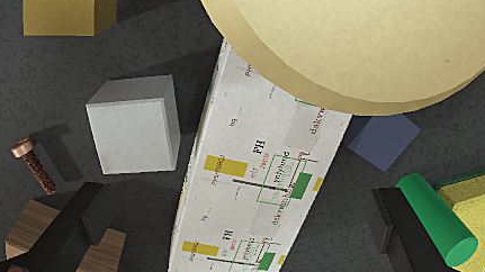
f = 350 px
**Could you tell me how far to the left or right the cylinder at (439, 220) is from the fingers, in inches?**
right by 4.1

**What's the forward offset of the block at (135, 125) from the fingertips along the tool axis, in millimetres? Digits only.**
41

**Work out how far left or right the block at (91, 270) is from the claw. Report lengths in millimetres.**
left by 89

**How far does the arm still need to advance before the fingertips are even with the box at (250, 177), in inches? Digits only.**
1.8

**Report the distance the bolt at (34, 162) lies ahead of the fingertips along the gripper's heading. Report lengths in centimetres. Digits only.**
5.4

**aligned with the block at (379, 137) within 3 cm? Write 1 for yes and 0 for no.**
0

